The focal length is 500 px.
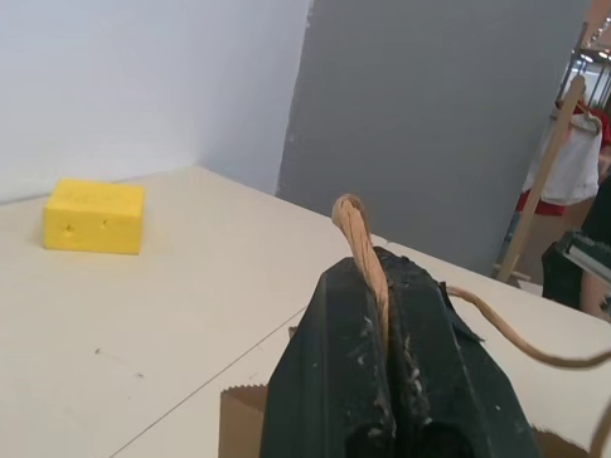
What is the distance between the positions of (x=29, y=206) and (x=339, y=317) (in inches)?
24.70

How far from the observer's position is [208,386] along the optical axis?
0.376 meters

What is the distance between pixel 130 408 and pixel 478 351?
0.329 metres

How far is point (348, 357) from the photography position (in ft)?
0.199

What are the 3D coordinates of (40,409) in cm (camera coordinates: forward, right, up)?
(33.1, -17.3, -11.9)

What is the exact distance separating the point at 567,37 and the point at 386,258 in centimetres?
101.4

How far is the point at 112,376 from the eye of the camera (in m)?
0.368

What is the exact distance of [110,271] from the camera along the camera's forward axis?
502mm

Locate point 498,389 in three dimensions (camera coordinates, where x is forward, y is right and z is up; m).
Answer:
(0.062, 0.025, -0.021)

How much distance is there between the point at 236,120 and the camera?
0.887 m

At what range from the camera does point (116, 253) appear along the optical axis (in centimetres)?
53.1

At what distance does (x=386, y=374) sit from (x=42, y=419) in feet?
1.100

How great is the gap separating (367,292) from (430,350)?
0.045ft

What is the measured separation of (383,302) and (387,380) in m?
0.012

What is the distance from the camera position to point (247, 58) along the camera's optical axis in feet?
2.804

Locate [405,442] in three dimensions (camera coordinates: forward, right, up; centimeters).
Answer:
(5.8, 1.2, -2.5)

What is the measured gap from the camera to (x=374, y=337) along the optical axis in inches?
2.52

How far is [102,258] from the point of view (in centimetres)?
51.9
